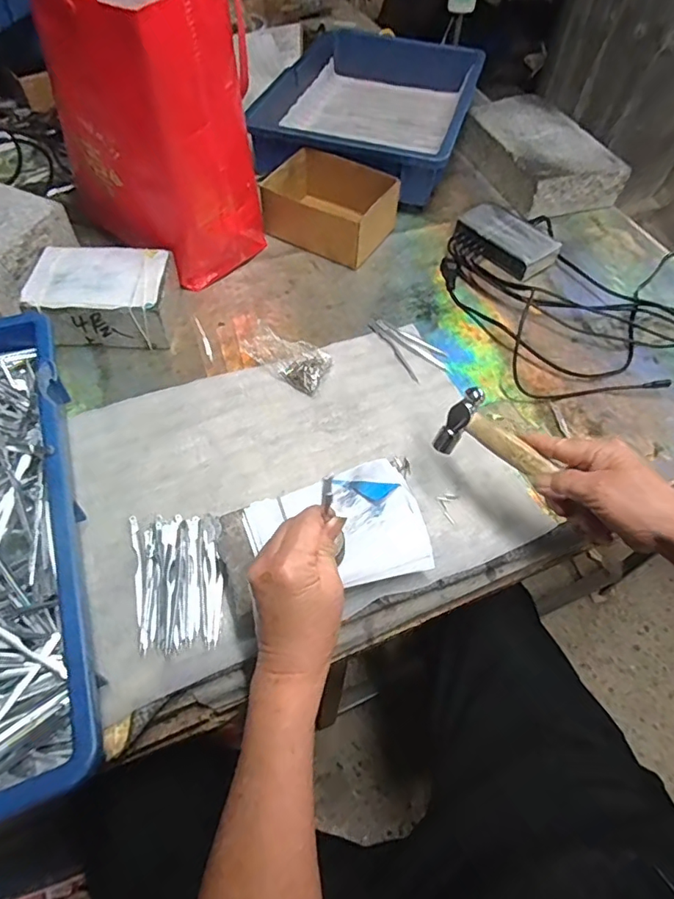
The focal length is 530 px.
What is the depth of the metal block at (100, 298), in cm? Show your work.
Edge pixels: (21, 291), (179, 298)
Actual span ~ 18.3 cm
Apparent span = sqrt((179 - 21)**2 + (298 - 291)**2) = 158 px
Depth = focal length * actual span / apparent span = 530 * 18.3 / 158 = 61.4 cm
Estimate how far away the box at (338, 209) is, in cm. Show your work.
Edge pixels: (262, 181), (393, 230)
Actual span ~ 18.6 cm
Apparent span = sqrt((393 - 262)**2 + (230 - 181)**2) = 140 px
Depth = focal length * actual span / apparent span = 530 * 18.6 / 140 = 70.4 cm
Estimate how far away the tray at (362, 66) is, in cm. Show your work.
Edge pixels: (252, 103), (455, 145)
Actual span ~ 32.7 cm
Apparent span = sqrt((455 - 252)**2 + (145 - 103)**2) = 207 px
Depth = focal length * actual span / apparent span = 530 * 32.7 / 207 = 83.7 cm
